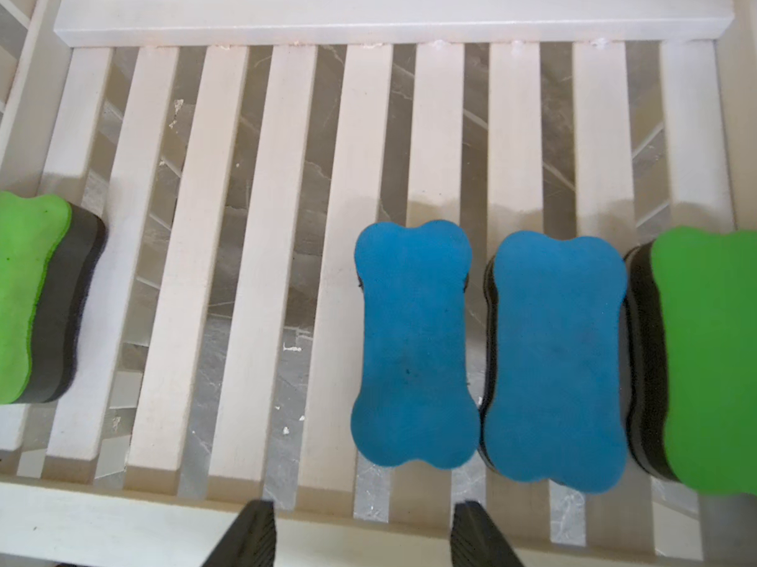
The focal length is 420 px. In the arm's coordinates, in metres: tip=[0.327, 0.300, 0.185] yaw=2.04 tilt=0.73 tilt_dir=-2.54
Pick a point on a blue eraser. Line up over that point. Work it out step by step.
Blue eraser: at (415, 415)
Going straight down, the gripper lands at: (374, 485)
Offset right in the picture ≈ 0.014 m
Offset up in the picture ≈ 0.022 m
Picture right, in the arm's axes = (cos(yaw), sin(yaw)) = (cos(2.04), sin(2.04)) = (-0.452, 0.892)
Picture up, in the arm's axes = (-sin(yaw), cos(yaw)) = (-0.892, -0.452)
Move = offset right × picture right + offset up × picture up = 0.014 × (-0.452, 0.892) + 0.022 × (-0.892, -0.452) = (-0.026, 0.003) m
Goal = tip + move = (0.327, 0.300) + (-0.026, 0.003) = (0.301, 0.303) m
Length of the move = √((-0.026)² + 0.003²) = 0.026 m
Lined up before the move (within 0.02 m)? 0.026 ≥ 0.02, so no
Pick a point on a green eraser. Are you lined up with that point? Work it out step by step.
Green eraser: at (5, 351)
Going straight down, the gripper lands at: (374, 485)
Offset right in the picture ≈ -0.123 m
Offset up in the picture ≈ 0.040 m
Picture right, in the arm's axes = (cos(yaw), sin(yaw)) = (cos(2.04), sin(2.04)) = (-0.452, 0.892)
Picture up, in the arm's axes = (-sin(yaw), cos(yaw)) = (-0.892, -0.452)
Move = offset right × picture right + offset up × picture up = -0.123 × (-0.452, 0.892) + 0.040 × (-0.892, -0.452) = (0.020, -0.128) m
Goal = tip + move = (0.327, 0.300) + (0.020, -0.128) = (0.347, 0.172) m
Length of the move = √(0.020² + (-0.128)²) = 0.130 m
Lined up (within 0.02 m)? 0.130 ≥ 0.02, so no
